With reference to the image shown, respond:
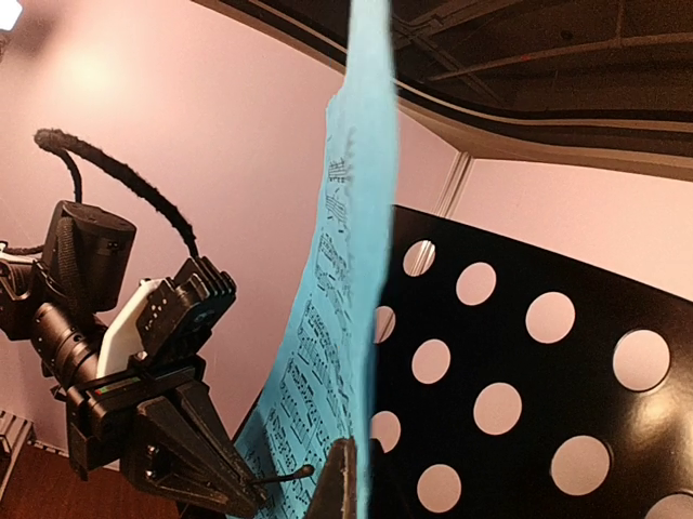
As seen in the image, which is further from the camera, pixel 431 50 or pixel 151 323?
pixel 431 50

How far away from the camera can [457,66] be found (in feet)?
9.247

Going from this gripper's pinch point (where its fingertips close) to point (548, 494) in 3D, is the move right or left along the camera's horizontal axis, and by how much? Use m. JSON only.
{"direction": "right", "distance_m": 0.068}

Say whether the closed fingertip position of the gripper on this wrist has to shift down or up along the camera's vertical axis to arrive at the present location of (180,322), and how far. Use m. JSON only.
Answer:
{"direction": "up", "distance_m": 0.024}

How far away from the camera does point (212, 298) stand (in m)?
0.162

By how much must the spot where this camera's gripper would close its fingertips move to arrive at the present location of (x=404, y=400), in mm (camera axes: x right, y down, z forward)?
(25, 19, 87)

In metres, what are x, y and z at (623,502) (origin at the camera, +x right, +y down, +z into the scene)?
(0.088, 0.080, 0.078)

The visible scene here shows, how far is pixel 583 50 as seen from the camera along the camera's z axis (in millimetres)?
1906

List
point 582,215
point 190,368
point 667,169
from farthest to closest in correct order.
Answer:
1. point 667,169
2. point 582,215
3. point 190,368

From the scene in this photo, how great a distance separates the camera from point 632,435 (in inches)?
3.39

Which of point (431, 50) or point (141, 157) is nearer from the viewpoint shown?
point (141, 157)

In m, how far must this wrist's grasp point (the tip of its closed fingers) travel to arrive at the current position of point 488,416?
0.072

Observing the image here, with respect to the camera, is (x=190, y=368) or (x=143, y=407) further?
(x=190, y=368)

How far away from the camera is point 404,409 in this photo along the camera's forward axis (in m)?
0.177

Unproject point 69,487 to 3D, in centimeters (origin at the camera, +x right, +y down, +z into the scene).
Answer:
(-54.9, 44.8, 46.7)

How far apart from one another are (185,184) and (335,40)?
7.929ft

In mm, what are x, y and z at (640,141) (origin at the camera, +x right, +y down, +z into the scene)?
(2024, -815, 1938)

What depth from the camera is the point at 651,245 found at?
1.320ft

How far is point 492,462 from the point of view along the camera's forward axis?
124 mm

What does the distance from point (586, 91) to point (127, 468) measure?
3107 mm

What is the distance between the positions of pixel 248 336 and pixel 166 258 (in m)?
0.224

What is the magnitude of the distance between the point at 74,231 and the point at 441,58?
3.273m

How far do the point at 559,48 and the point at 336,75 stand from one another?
2350mm

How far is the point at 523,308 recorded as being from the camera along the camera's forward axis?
143 millimetres

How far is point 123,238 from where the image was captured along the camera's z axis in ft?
0.687

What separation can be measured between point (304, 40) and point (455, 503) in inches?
117.98

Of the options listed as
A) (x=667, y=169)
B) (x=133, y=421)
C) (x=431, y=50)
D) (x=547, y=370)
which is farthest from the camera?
(x=431, y=50)
